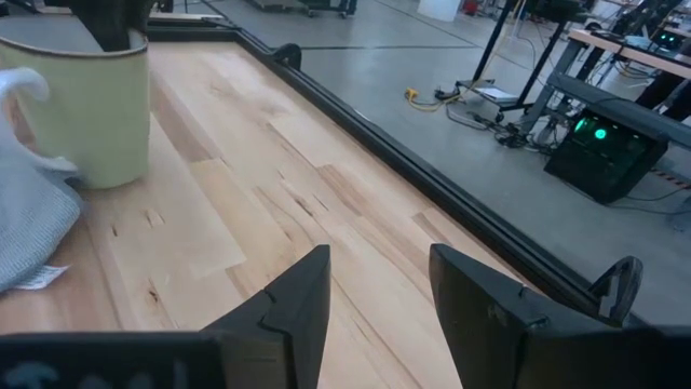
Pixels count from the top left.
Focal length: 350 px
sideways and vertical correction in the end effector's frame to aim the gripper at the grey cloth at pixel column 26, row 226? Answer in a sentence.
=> Move the gripper 25.2 cm left and 5.7 cm down.
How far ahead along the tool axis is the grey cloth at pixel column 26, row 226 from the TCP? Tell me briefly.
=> Approx. 14.0 cm.
